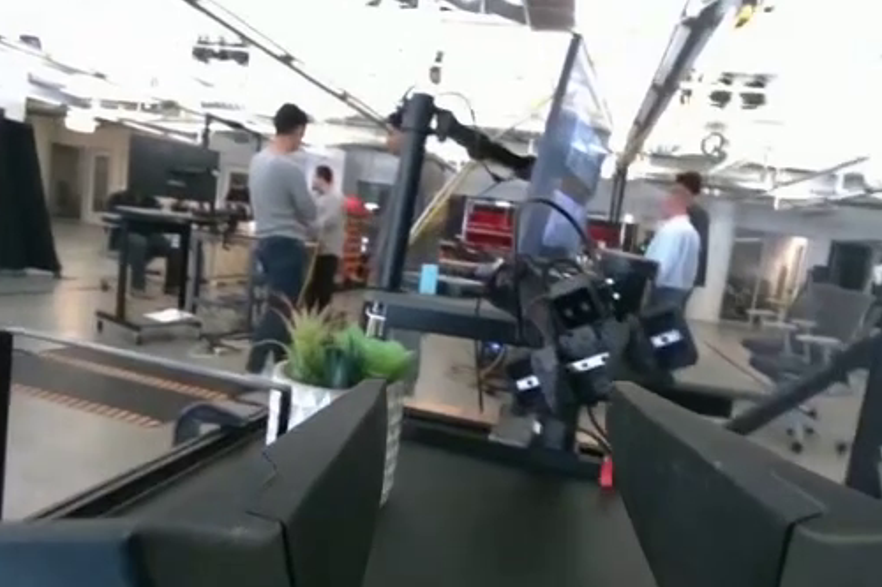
sideways offset of the plant pot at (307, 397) from fingertips: Left by 13.8 cm.
the plant pot offset from the fingertips along pointing direction: 36.2 cm.
